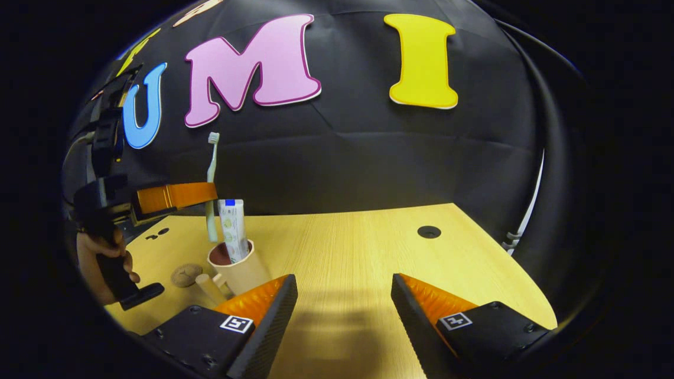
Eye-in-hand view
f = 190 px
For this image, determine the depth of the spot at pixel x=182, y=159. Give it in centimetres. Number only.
43.1
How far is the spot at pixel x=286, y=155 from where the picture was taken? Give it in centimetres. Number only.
43.8
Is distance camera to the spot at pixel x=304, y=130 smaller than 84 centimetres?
yes
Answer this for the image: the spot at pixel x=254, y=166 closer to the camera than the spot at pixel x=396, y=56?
no
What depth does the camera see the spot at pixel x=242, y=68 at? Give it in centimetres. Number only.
31.4
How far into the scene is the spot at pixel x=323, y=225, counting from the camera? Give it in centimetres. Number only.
46.8
